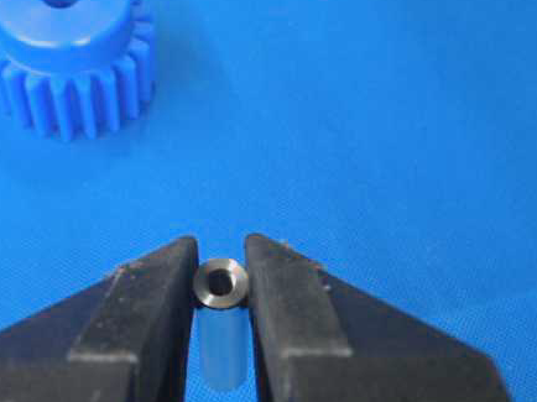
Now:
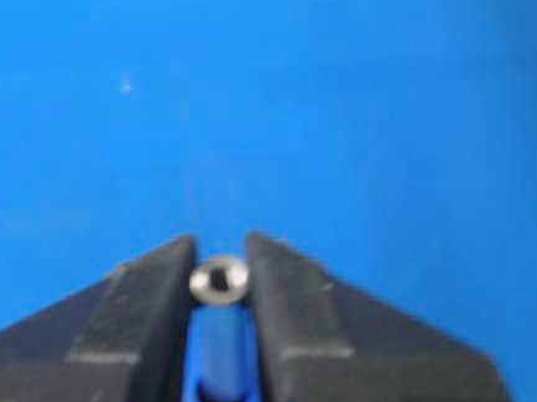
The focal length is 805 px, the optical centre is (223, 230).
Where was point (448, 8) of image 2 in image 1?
out of view
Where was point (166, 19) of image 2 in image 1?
out of view
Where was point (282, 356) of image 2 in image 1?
on the gripper
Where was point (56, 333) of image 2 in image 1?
on the gripper
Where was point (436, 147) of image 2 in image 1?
out of view
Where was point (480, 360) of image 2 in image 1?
on the gripper
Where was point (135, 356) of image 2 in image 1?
on the gripper
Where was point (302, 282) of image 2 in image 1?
on the gripper
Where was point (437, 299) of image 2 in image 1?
out of view
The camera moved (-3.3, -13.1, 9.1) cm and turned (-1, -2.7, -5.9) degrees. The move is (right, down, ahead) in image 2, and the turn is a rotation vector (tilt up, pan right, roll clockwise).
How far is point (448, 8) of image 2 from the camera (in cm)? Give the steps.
Same point in image 1: out of view, so can't triangulate
Depth by eye ≈ 32.4 cm
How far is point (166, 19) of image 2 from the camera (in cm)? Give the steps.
Same point in image 1: out of view, so can't triangulate
Depth by eye ≈ 31.3 cm
